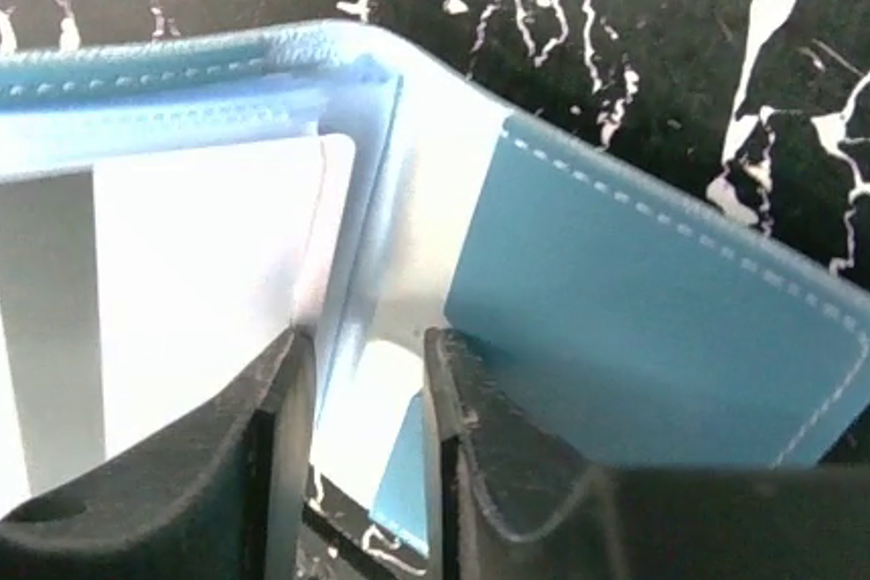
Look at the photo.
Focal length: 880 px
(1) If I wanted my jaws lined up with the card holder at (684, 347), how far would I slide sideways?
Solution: 4.5 cm right
